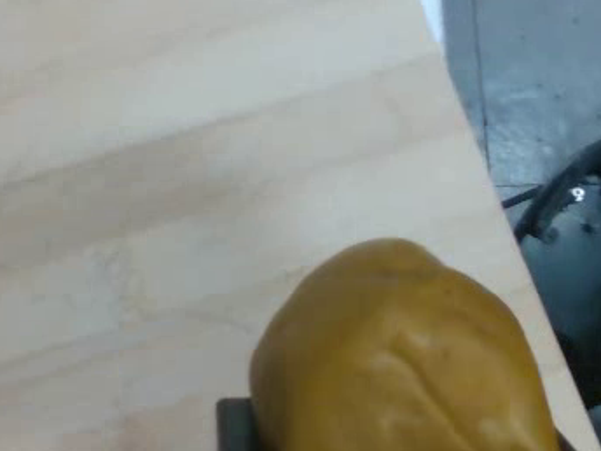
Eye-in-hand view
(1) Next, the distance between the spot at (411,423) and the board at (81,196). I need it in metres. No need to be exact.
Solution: about 0.16m
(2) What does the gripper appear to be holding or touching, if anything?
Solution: It appears to be holding a smooth, rounded, lumpy object that looks like a pepper.
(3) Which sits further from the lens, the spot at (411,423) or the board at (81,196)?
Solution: the board
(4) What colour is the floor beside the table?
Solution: The floor is grey.
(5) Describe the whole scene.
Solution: A rounded, brownish-yellow object with a glossy, creased surface is in front of the camera, with a dark part of the gripper beside it. Behind it is a pale wooden surface with visible grain. Past the right edge of the wood are a grey floor and a dark curved item.
